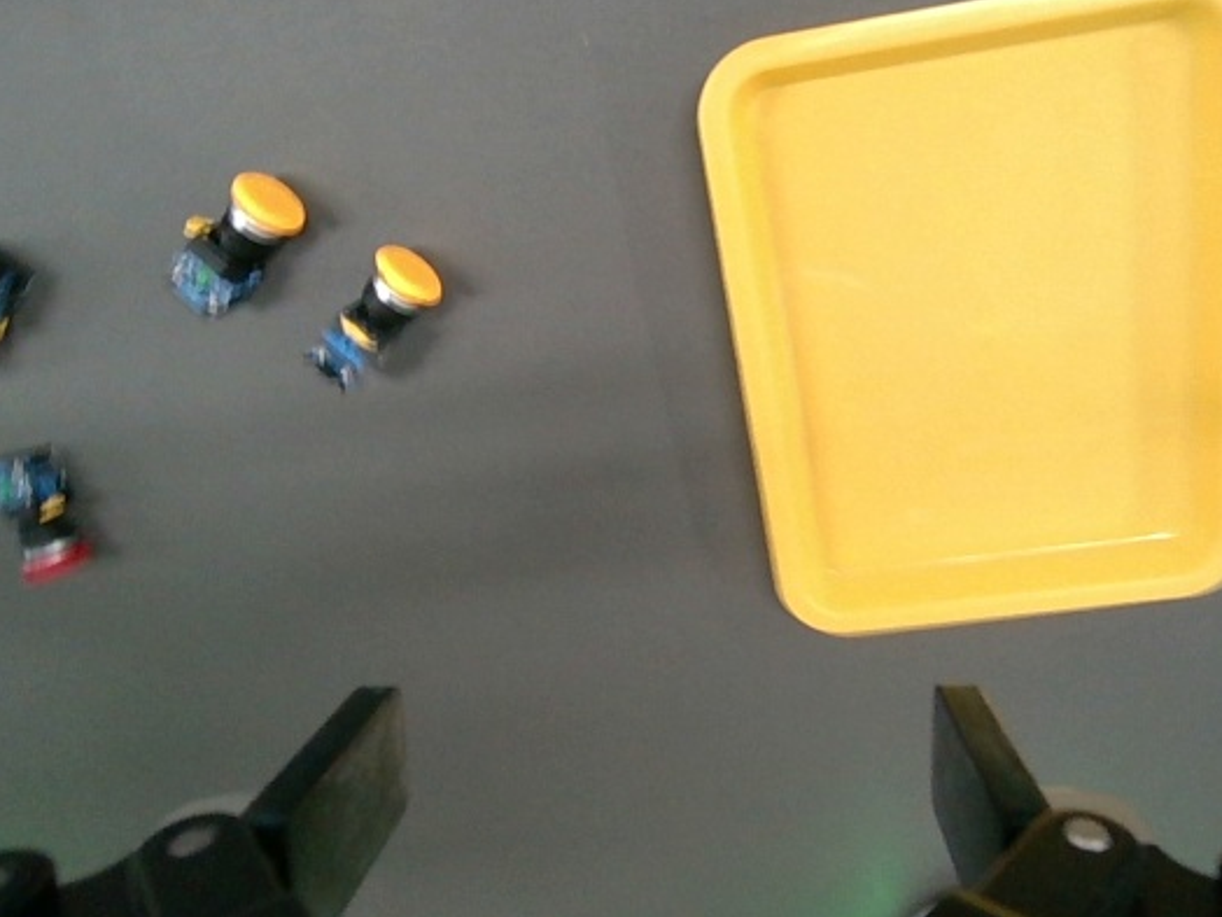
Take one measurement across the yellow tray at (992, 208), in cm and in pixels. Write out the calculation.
True size ≈ 33.4 cm
Edges: (972, 2), (1073, 608)
Apparent size = √((1073 − 972)² + (608 − 2)²) = 614 px
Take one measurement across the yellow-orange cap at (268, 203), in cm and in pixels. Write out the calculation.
True size ≈ 4.0 cm
Edges: (240, 175), (297, 232)
Apparent size = √((297 − 240)² + (232 − 175)²) = 81 px
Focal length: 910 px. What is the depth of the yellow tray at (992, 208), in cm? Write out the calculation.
Depth = focal length × true size / apparent size = 910 × 33.4 / 614 = 49.5 cm
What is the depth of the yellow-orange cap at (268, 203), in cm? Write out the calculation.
Depth = focal length × true size / apparent size = 910 × 4.0 / 81 = 44.9 cm
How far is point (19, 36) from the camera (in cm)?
47.9
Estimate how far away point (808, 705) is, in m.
0.59
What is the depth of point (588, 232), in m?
0.49
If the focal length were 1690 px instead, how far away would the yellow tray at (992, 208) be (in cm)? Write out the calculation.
Depth = focal length × true size / apparent size = 1690 × 33.4 / 614 = 91.9 cm
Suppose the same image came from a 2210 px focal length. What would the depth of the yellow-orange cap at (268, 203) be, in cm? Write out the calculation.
Depth = focal length × true size / apparent size = 2210 × 4.0 / 81 = 109.1 cm
